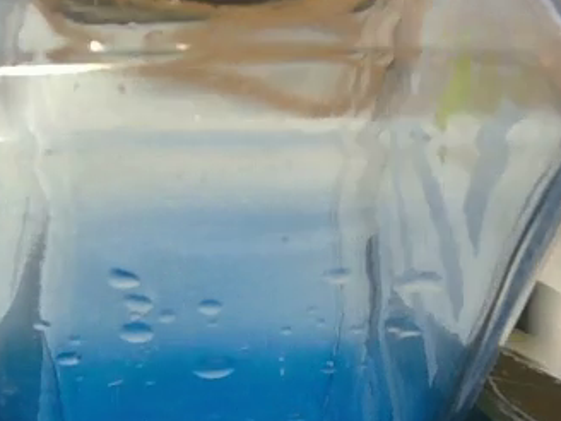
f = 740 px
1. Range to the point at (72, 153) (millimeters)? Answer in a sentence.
It's about 71 millimeters away.
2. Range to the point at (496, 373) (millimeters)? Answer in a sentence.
It's about 96 millimeters away.
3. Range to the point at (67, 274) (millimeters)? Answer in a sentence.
It's about 74 millimeters away.
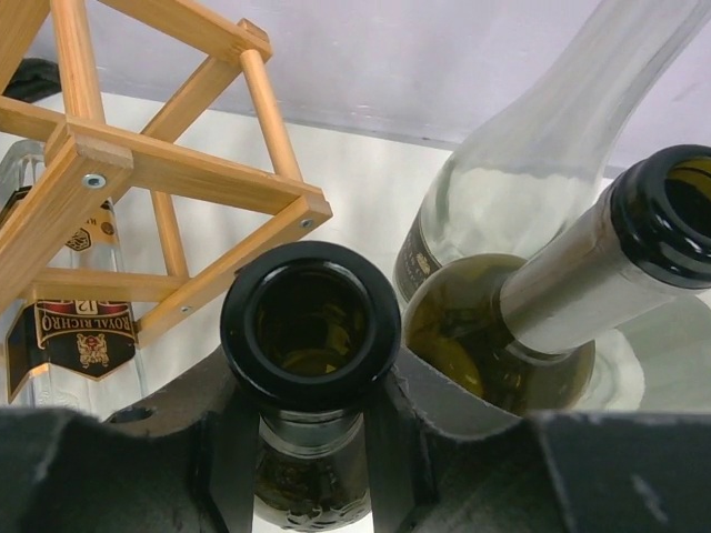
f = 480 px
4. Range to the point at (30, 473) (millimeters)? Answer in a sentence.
It's about 32 millimeters away.
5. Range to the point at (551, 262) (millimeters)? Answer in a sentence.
It's about 128 millimeters away.
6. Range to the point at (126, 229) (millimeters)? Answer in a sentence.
It's about 389 millimeters away.
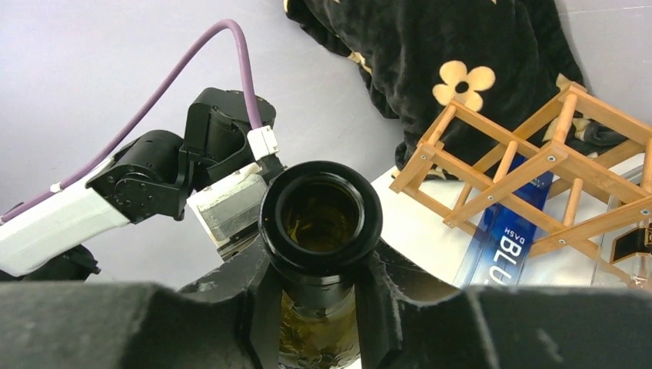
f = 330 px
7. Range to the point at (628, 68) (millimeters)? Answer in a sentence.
It's about 528 millimeters away.
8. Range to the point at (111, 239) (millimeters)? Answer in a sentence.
It's about 705 millimeters away.
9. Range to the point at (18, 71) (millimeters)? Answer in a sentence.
It's about 548 millimeters away.
